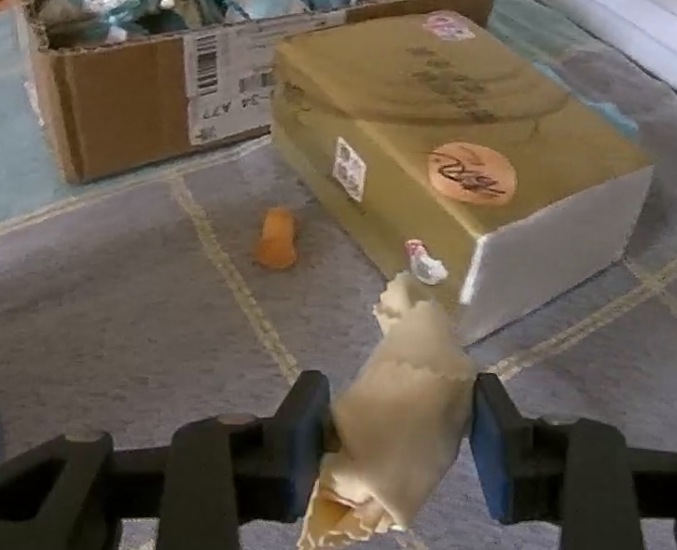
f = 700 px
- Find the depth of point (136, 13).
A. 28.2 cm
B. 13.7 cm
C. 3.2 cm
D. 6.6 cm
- A. 28.2 cm
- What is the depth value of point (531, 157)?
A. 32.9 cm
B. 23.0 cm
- B. 23.0 cm
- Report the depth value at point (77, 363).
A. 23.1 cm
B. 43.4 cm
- A. 23.1 cm
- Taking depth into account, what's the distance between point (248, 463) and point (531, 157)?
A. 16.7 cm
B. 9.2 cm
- A. 16.7 cm
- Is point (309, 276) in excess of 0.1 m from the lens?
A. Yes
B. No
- A. Yes
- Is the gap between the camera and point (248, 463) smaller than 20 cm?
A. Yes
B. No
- A. Yes
